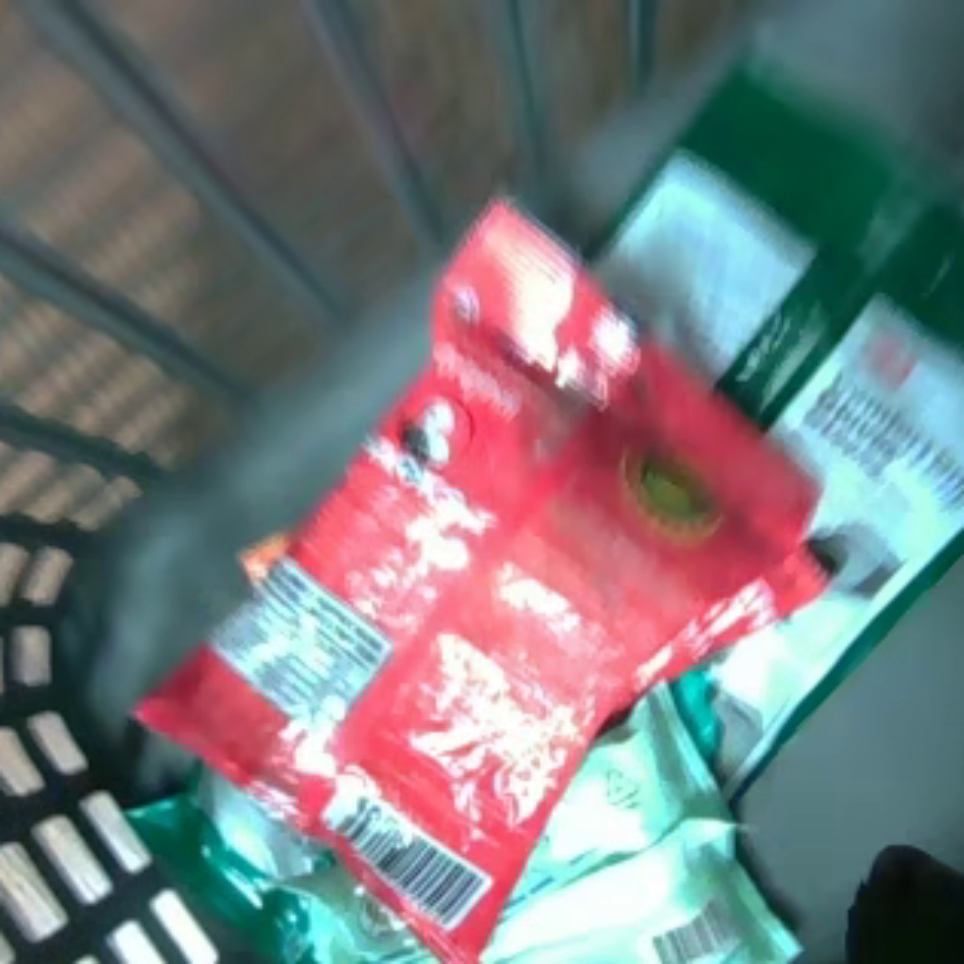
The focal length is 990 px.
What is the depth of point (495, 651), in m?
0.25
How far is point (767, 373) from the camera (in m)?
0.29
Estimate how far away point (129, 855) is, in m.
0.29
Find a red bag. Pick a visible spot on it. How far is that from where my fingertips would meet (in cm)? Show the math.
Where the fingertips would meet: at (391, 901), depth: about 9.5 cm
Red bag: at (547, 547), depth: about 24.7 cm
Ahead = object depth - fingertip depth = 24.7 - 9.5 = 15.2 cm
Right of the fingertips: about 3.7 cm
Down from the fingertips: about -3.4 cm
Total distance = sqrt(ahead^2 + right^2 + down^2) = sqrt(15.2^2 + 3.7^2 + (-3.4)^2) = 16.0 cm
